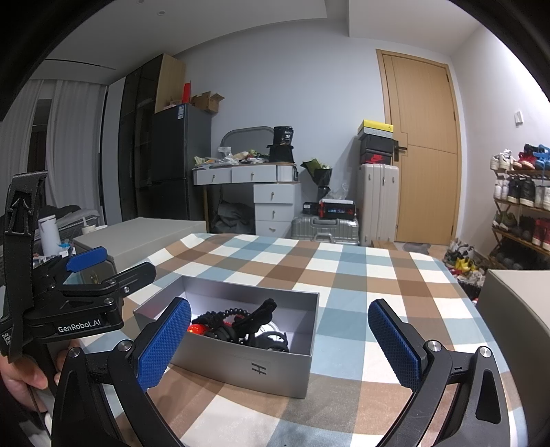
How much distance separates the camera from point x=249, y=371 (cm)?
About 15.4 centimetres from the camera.
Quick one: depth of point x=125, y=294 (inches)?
The depth is 4.6 inches.
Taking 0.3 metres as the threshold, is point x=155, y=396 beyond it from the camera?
no
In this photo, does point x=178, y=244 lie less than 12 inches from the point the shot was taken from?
no
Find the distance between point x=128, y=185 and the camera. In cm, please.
210.8 centimetres or so.
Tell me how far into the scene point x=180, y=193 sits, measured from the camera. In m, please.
Point x=180, y=193 sits about 1.869 metres away.
